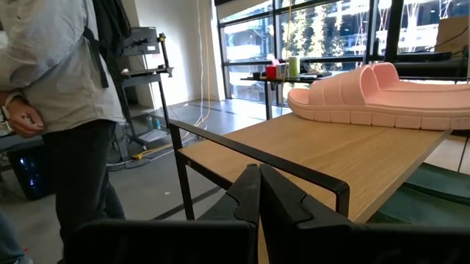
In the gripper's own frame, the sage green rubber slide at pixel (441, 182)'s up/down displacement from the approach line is 0.142 meters down.
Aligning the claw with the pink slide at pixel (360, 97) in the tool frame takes 0.133 meters right and 0.001 meters up.
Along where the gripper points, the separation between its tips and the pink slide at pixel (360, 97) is 0.177 meters.
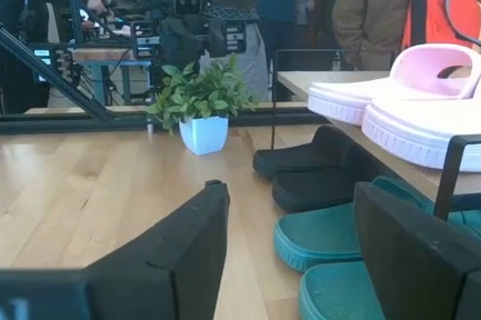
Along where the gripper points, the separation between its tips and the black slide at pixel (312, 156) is 0.405 meters.
